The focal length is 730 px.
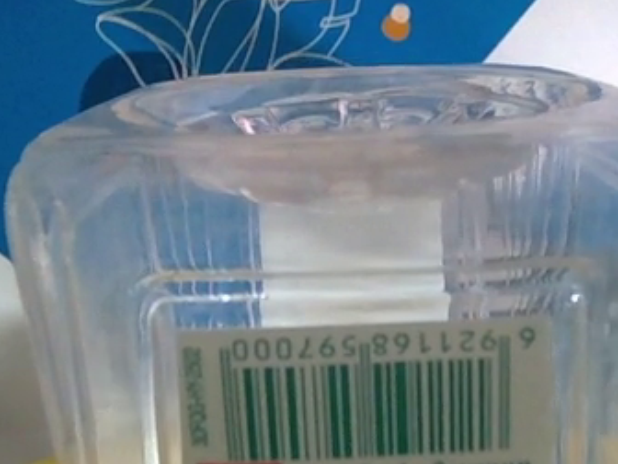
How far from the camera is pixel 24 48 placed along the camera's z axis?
2.129 ft

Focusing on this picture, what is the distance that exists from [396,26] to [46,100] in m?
0.322

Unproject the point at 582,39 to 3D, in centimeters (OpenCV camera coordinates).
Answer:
(26.1, -18.4, 66.7)

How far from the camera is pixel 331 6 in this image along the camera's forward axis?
651 mm

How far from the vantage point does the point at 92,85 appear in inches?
25.91

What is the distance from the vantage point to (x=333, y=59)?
2.170 feet

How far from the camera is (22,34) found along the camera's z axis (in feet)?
2.120

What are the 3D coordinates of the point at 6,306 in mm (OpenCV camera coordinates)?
(-280, 69, 697)

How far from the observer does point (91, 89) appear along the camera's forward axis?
659 mm

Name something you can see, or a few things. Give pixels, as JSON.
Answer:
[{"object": "square clear bottle", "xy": [365, 372]}]

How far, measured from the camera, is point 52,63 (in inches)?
25.70

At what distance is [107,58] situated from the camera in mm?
653
